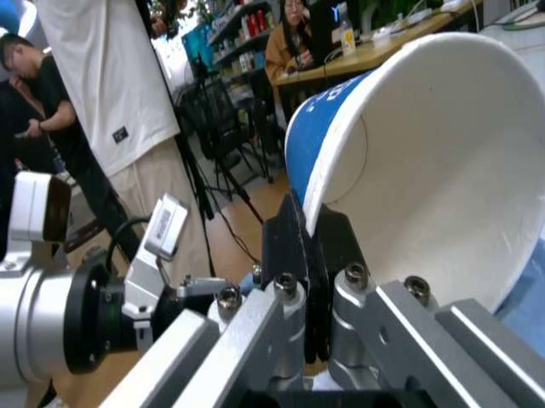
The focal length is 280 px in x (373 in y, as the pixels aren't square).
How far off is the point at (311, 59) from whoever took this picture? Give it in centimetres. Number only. 171.3
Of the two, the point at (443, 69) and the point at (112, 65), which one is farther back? point at (112, 65)
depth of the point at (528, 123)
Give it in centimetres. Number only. 13.0
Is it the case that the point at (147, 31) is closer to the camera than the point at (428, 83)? no
